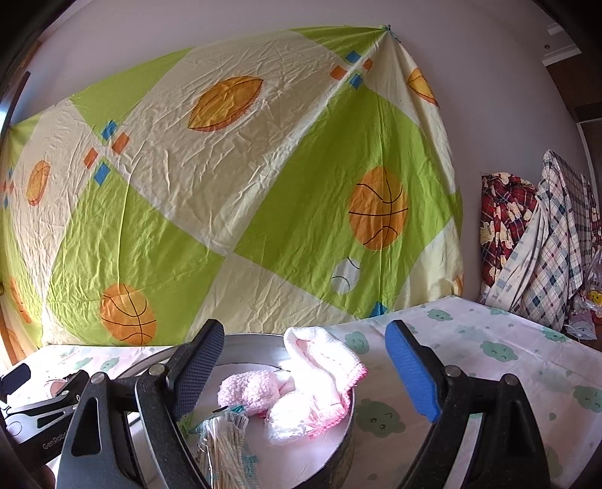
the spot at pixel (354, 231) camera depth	44 cm
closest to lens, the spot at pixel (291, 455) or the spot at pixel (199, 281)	the spot at pixel (291, 455)
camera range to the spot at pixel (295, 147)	38 cm
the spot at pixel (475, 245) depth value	51 cm
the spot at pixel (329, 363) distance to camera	19 cm
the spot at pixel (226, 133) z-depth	36 cm
